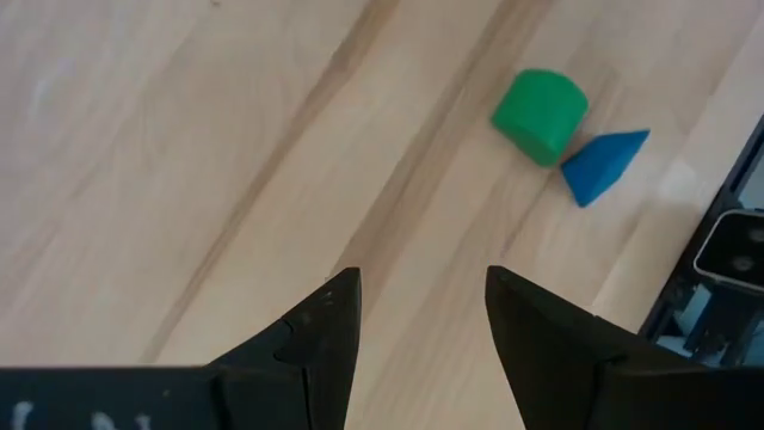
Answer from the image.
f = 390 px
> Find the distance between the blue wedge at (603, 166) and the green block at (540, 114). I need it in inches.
1.7 inches
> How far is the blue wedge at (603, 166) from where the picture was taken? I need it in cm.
18.3 centimeters
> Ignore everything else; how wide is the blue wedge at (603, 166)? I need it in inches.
0.9 inches
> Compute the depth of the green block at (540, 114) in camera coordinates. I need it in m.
0.169 meters
